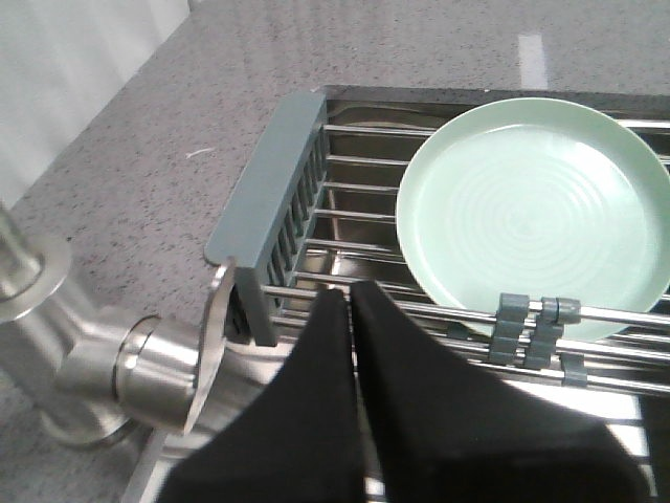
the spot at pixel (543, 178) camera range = 15.2 inches
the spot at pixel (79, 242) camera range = 13.2 inches
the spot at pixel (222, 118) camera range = 17.2 inches
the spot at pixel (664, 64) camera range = 20.1 inches
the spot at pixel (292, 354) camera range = 3.4 inches
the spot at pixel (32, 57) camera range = 14.9 inches
